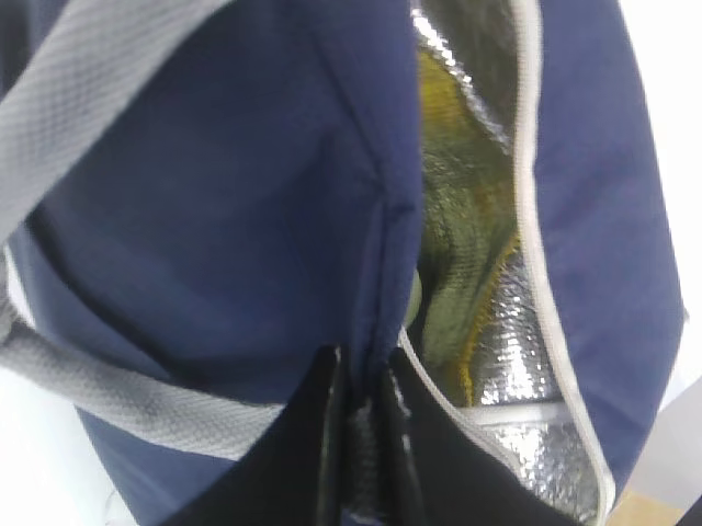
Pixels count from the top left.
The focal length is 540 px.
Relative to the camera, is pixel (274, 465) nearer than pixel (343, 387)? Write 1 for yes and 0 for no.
1
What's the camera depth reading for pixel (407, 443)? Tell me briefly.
From the lens, pixel (407, 443) is about 7.9 cm away.
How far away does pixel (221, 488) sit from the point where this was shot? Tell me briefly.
Pixel (221, 488) is at a depth of 6.8 cm.
